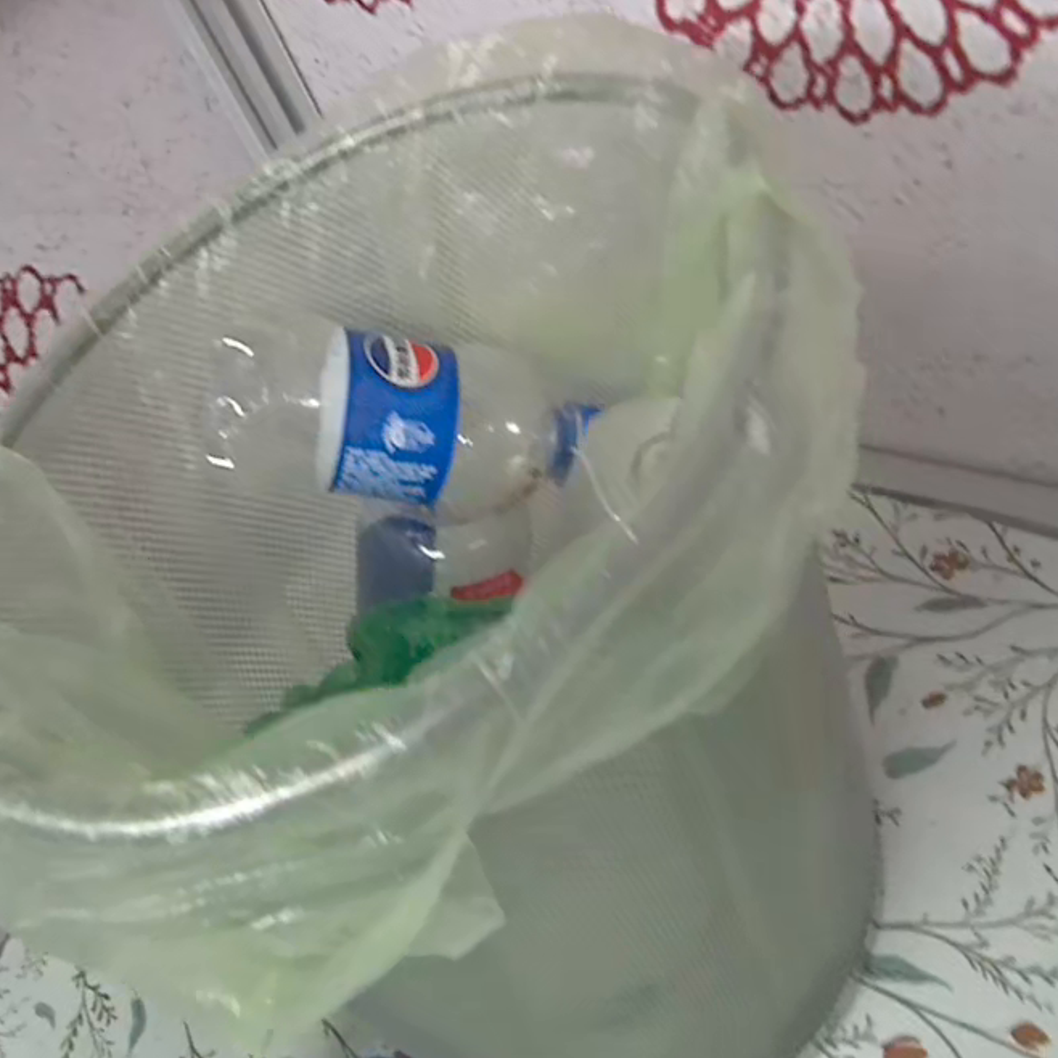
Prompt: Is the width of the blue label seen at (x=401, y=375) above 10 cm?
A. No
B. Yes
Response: A. No

